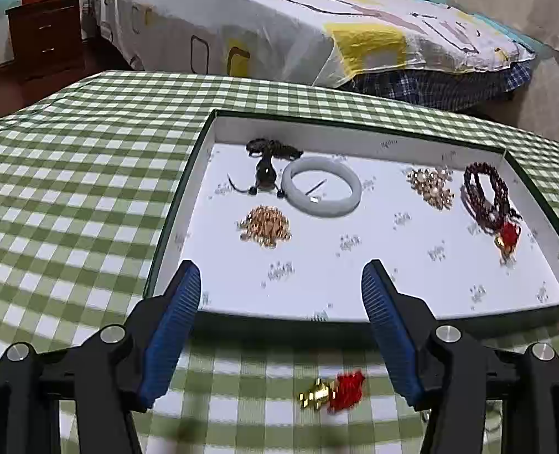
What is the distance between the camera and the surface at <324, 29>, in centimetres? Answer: 47.8cm.
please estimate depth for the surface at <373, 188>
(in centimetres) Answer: 29.9cm.
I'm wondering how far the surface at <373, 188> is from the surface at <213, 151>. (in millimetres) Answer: 154mm.
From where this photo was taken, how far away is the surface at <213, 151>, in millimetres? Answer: 315mm.
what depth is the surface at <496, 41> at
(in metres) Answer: 1.045m.
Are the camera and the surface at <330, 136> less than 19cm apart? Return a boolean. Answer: False
